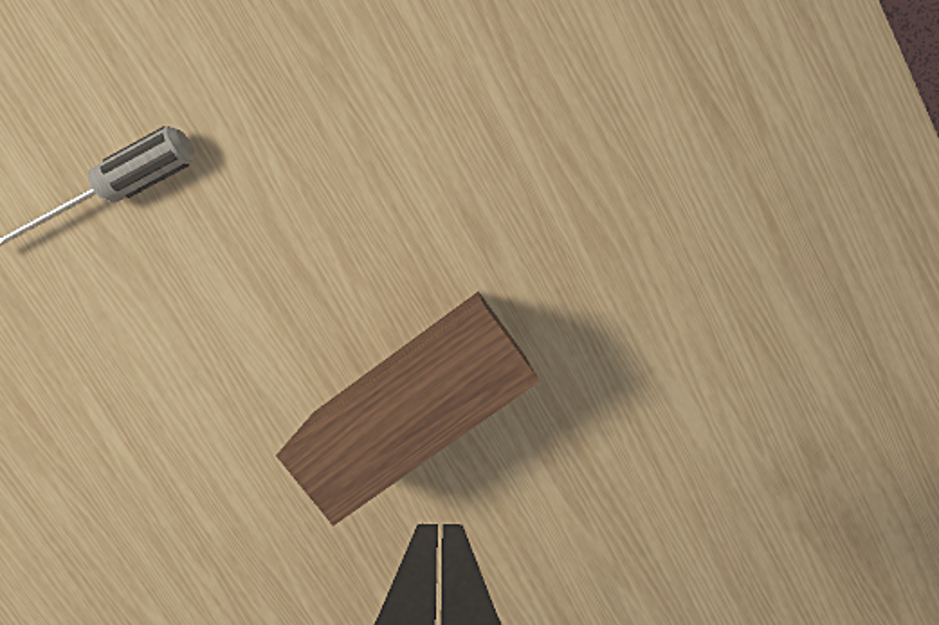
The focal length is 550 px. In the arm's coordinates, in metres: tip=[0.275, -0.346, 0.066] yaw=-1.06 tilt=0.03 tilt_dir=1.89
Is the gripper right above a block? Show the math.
Block: pixel (408, 409)
Where the gripper would land: (448, 416)
Gap right in the picture ≈ -0.016 m
Gap up in the picture ≈ 0.002 m
Picture right, in the arm's axes = (cos(yaw), sin(yaw)) = (cos(-1.06), sin(-1.06)) = (0.489, -0.872)
Picture up, in the arm's axes = (-sin(yaw), cos(yaw)) = (0.872, 0.489)
Move = gap right × picture right + gap up × picture up = -0.016 × (0.489, -0.872) + 0.002 × (0.872, 0.489) = (-0.006, 0.015) m
Goal = tip + move = (0.275, -0.346) + (-0.006, 0.015) = (0.269, -0.331) m
Length of the move = √((-0.006)² + 0.015²) = 0.016 m
Lined up (within 0.02 m)? 0.016 < 0.02, so yes
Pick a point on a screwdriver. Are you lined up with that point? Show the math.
Screwdriver: pixel (123, 173)
Where the gripper would land: (448, 416)
Gap right in the picture ≈ -0.152 m
Gap up in the picture ≈ 0.098 m
Picture right, in the arm's axes = (cos(yaw), sin(yaw)) = (cos(-1.06), sin(-1.06)) = (0.489, -0.872)
Picture up, in the arm's axes = (-sin(yaw), cos(yaw)) = (0.872, 0.489)
Move = gap right × picture right + gap up × picture up = -0.152 × (0.489, -0.872) + 0.098 × (0.872, 0.489) = (0.011, 0.180) m
Goal = tip + move = (0.275, -0.346) + (0.011, 0.180) = (0.286, -0.166) m
Length of the move = √(0.011² + 0.180²) = 0.180 m
Lined up (within 0.02 m)? 0.180 ≥ 0.02, so no
